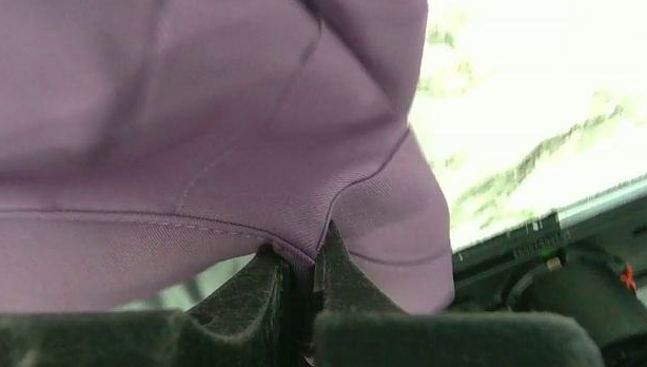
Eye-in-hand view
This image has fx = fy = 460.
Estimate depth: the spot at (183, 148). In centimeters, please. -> 18.0 cm
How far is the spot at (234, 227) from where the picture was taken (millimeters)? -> 181 mm
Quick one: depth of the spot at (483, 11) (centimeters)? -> 17.9 cm
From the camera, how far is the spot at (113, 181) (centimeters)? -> 18.1 cm
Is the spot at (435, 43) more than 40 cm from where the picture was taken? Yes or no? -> no
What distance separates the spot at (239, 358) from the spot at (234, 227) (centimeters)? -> 13.8 cm
